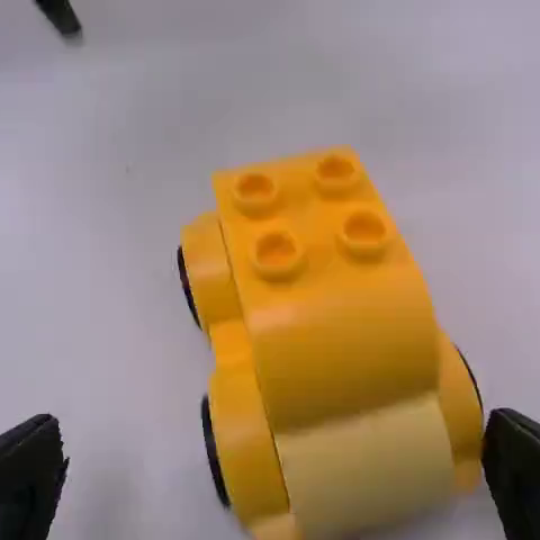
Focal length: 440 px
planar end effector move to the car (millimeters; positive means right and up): (+10, +26)
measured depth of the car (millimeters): 79
